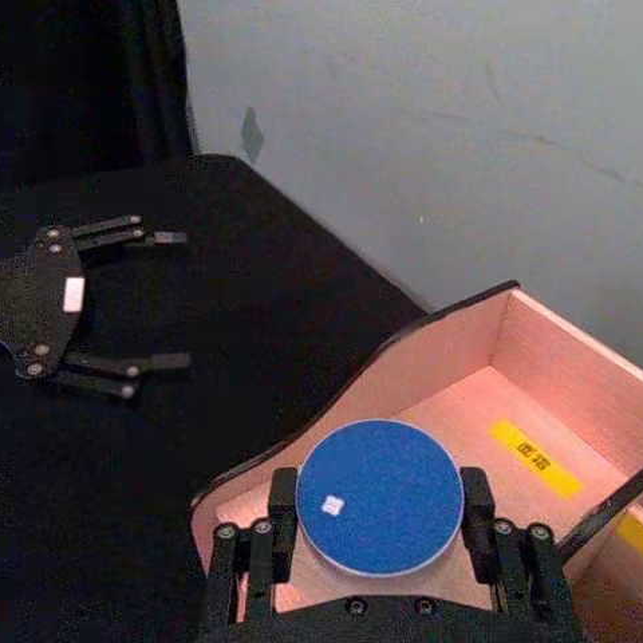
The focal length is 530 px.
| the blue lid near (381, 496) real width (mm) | 47 |
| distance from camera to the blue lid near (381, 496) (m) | 0.15 |
